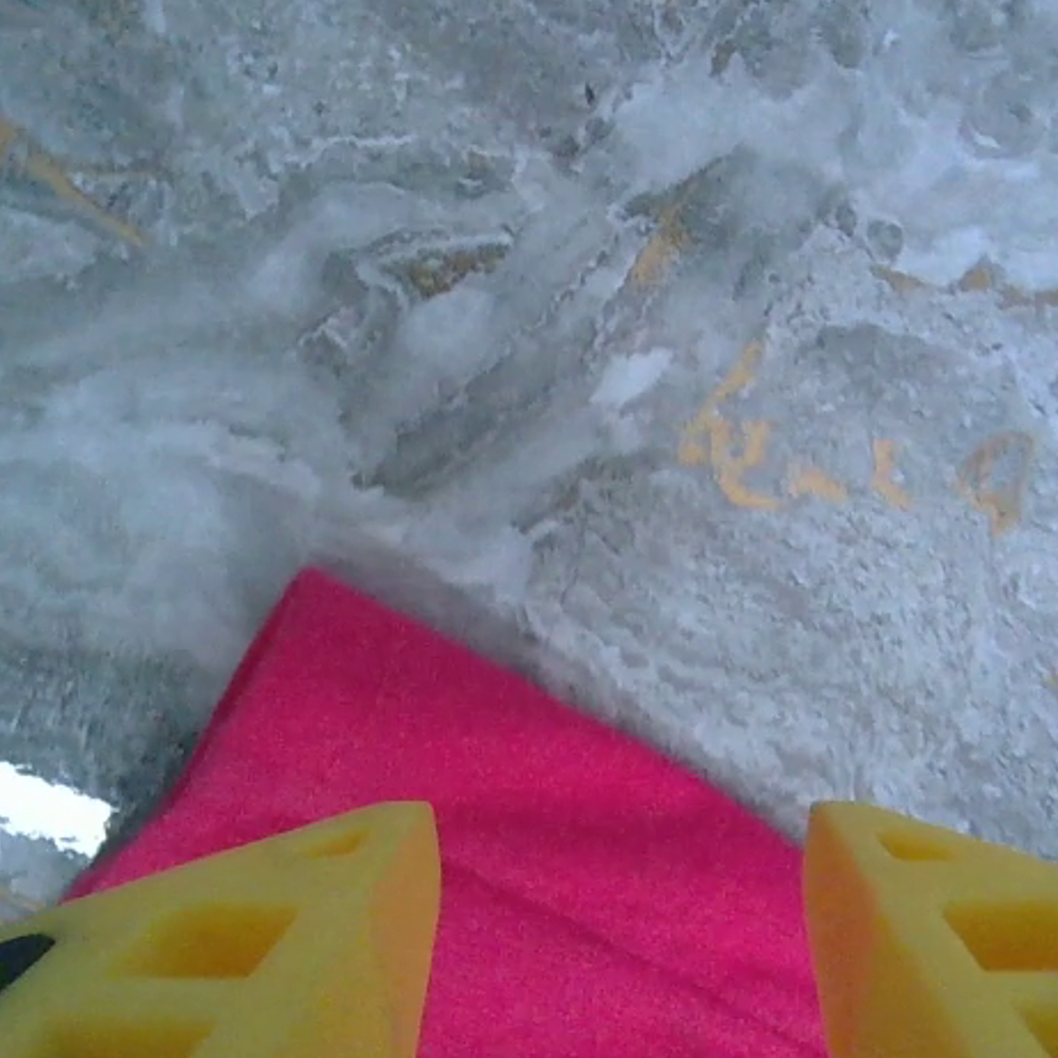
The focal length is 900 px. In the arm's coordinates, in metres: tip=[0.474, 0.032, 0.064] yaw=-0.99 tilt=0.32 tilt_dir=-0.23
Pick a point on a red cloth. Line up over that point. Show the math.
Red cloth: pixel (620, 919)
Where the gripper would land: (556, 694)
Offset right in the image ≈ 0.010 m
Offset up in the image ≈ -0.040 m
Image right, in the arm's axes = (cos(yaw), sin(yaw)) = (cos(-0.99), sin(-0.99)) = (0.549, -0.836)
Image up, in the arm's axes = (-sin(yaw), cos(yaw)) = (0.836, 0.549)
Move = offset right × image right + offset up × image up = 0.010 × (0.549, -0.836) + (-0.040) × (0.836, 0.549) = (-0.028, -0.030) m
New position = tip + move = (0.474, 0.032) + (-0.028, -0.030) = (0.446, 0.002) m
Distance to move = √((-0.028)² + (-0.030)²) = 0.041 m
Lined up before the move (within 0.02 m)? 0.041 ≥ 0.02, so no
